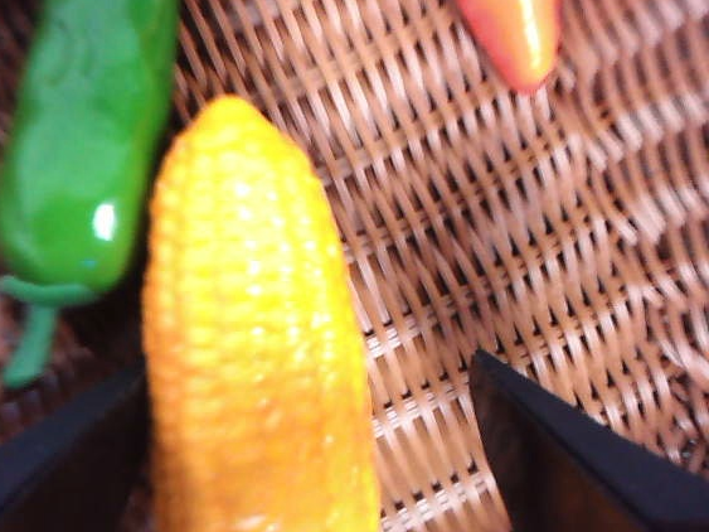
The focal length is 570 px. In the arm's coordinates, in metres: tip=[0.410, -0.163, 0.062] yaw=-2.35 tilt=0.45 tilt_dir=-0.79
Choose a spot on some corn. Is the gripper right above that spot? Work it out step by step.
Corn: pixel (256, 333)
Going straight down, the gripper lands at: (320, 369)
Offset right in the image ≈ -0.011 m
Offset up in the image ≈ 0.010 m
Image right, in the arm's axes = (cos(yaw), sin(yaw)) = (cos(-2.35), sin(-2.35)) = (-0.703, -0.711)
Image up, in the arm's axes = (-sin(yaw), cos(yaw)) = (0.711, -0.703)
Move = offset right · image right + offset up · image up = -0.011 · (-0.703, -0.711) + 0.010 · (0.711, -0.703) = (0.015, 0.001) m
Target = tip + move = (0.410, -0.163) + (0.015, 0.001) = (0.425, -0.162) m
Length of the move = √(0.015² + 0.001²) = 0.015 m
Lined up (within 0.02 m)? 0.015 < 0.02, so yes
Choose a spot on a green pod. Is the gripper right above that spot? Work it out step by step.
Green pod: pixel (93, 143)
Going straight down, the gripper lands at: (320, 369)
Offset right in the image ≈ -0.046 m
Offset up in the image ≈ 0.048 m
Image right, in the arm's axes = (cos(yaw), sin(yaw)) = (cos(-2.35), sin(-2.35)) = (-0.703, -0.711)
Image up, in the arm's axes = (-sin(yaw), cos(yaw)) = (0.711, -0.703)
Move = offset right · image right + offset up · image up = -0.046 · (-0.703, -0.711) + 0.048 · (0.711, -0.703) = (0.066, -0.001) m
Target = tip + move = (0.410, -0.163) + (0.066, -0.001) = (0.476, -0.164) m
Length of the move = √(0.066² + (-0.001)²) = 0.066 m
Lined up (within 0.02 m)? 0.066 ≥ 0.02, so no
